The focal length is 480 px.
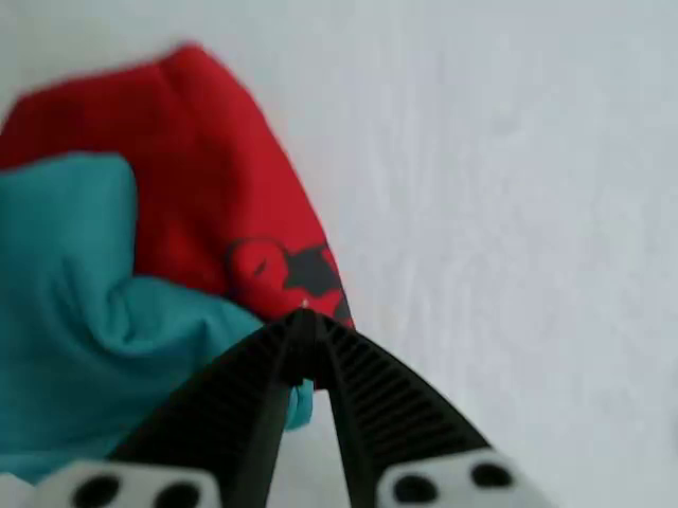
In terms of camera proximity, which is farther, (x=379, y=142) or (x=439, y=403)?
(x=379, y=142)

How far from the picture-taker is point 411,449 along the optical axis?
0.270 feet

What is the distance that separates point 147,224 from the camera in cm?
18.3

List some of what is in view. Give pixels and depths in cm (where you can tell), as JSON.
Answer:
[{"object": "teal shirt", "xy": [74, 319]}, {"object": "red shirt", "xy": [202, 191], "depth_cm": 17.7}]

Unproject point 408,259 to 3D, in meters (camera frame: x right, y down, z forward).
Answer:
(0.034, 0.005, 0.204)

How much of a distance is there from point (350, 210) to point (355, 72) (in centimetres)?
5.3

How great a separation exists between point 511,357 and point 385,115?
4.71 inches

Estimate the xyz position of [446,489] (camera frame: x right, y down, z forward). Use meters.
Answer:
(0.017, 0.035, 0.071)

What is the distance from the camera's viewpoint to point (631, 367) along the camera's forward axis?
21.3cm

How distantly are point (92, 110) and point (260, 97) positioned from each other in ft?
0.198

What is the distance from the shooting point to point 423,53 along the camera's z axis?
17.8 centimetres

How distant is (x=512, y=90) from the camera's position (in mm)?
181

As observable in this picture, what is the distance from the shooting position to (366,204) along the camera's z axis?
0.197m

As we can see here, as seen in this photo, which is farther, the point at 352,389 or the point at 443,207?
the point at 443,207

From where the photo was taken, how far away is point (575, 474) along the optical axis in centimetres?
23.0

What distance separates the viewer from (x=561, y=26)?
174mm

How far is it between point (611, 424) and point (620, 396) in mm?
16
